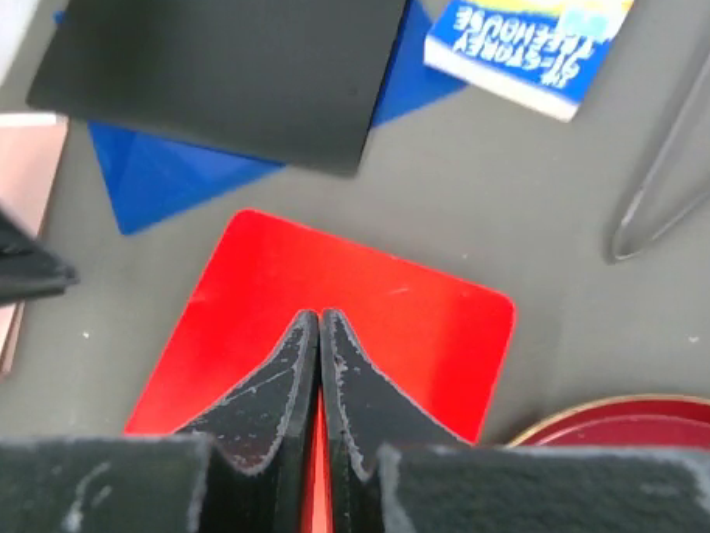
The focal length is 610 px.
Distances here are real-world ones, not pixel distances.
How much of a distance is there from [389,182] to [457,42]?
0.125 meters

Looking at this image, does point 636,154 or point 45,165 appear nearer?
point 636,154

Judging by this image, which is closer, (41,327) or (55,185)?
(41,327)

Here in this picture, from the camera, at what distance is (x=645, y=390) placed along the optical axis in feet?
1.372

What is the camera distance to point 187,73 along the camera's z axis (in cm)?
52.7

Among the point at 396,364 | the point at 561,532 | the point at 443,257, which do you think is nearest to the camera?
the point at 561,532

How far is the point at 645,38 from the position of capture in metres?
0.499

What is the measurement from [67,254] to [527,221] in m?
0.374

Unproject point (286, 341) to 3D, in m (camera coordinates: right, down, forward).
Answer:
(-0.014, 0.015, 0.121)

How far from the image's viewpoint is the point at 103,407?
1.500 feet

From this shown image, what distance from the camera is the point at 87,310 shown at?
19.04 inches

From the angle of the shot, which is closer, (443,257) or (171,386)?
(171,386)

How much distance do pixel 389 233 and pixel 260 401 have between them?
1.274 feet

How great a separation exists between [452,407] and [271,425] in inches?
11.78

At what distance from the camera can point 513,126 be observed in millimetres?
488

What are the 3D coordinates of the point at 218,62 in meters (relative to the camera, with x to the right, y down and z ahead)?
(-0.121, -0.180, 0.525)

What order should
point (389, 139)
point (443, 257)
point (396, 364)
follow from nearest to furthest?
point (396, 364)
point (443, 257)
point (389, 139)

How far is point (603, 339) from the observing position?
0.431 m

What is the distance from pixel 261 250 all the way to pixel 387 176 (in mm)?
135

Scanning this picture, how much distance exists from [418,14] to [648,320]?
31.6 centimetres

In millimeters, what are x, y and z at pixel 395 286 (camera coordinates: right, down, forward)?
(25, 13, 391)

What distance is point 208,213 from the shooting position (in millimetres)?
497

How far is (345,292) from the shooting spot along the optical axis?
39.3 cm
